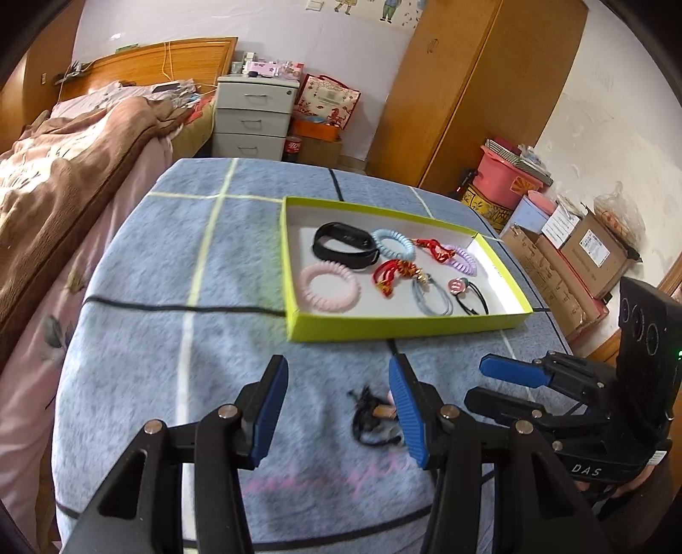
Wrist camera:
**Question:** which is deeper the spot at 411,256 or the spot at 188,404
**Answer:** The spot at 411,256 is the more distant one.

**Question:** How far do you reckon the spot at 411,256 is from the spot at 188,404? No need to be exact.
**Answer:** 10 inches or so.

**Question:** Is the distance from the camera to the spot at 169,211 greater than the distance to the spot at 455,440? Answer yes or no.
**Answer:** yes

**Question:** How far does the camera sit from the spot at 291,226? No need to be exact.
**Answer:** Estimated at 11 inches.

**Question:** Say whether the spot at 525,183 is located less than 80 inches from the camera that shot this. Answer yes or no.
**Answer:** yes

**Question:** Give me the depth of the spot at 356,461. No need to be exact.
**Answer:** 5 inches or so.

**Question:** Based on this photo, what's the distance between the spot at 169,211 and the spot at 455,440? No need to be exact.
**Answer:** The distance is about 12 inches.

